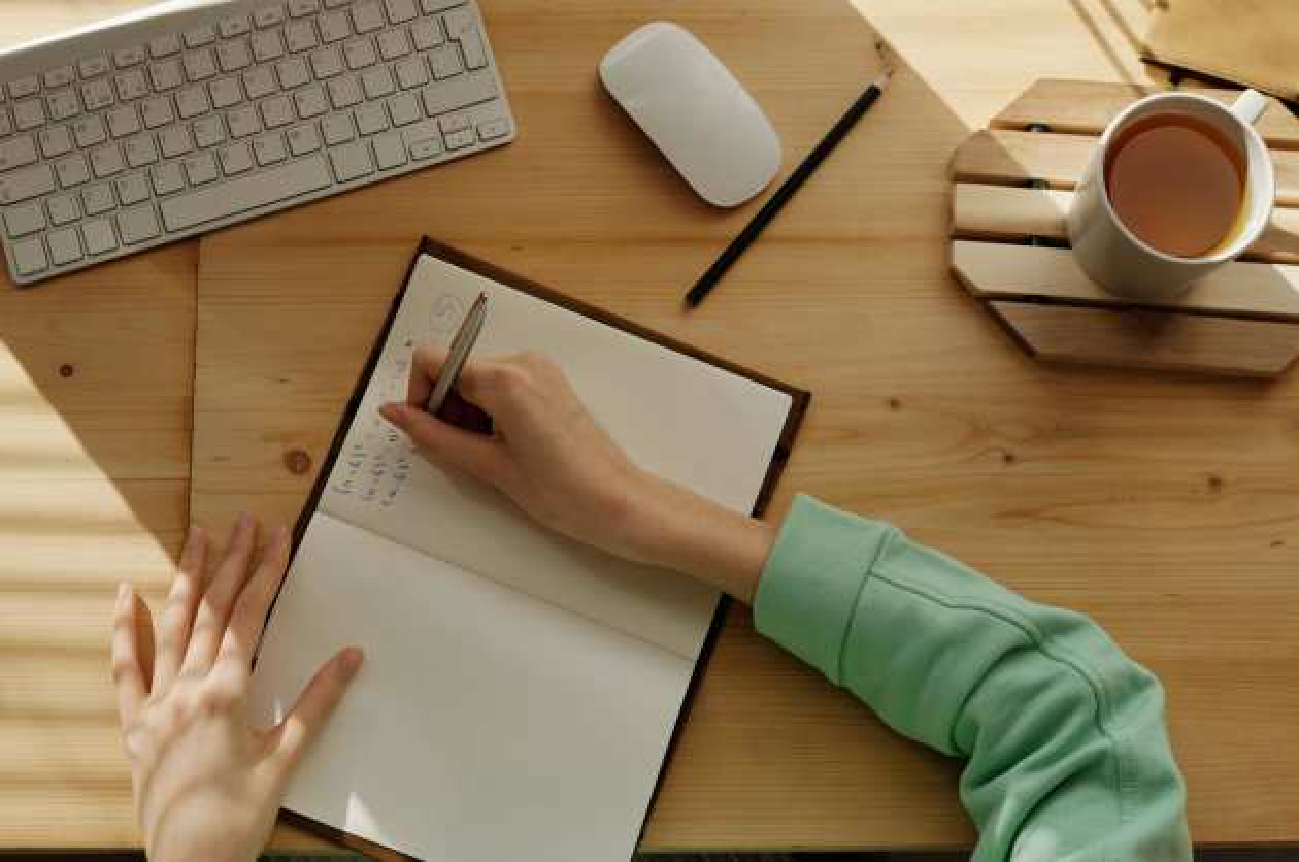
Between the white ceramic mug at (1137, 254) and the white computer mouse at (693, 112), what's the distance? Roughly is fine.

Close to 243 millimetres.

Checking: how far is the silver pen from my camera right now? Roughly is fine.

The silver pen sits about 882 millimetres away.

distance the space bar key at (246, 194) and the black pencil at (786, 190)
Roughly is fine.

Straight line: 286 millimetres.

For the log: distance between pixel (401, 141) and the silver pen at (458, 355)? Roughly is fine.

Around 146 millimetres, point to point.

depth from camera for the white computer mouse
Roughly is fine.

Looks like 962 millimetres.

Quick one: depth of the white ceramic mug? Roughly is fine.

893 millimetres from the camera.

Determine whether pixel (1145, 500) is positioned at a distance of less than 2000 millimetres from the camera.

yes

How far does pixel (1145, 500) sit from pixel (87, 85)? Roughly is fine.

Straight line: 596 millimetres.

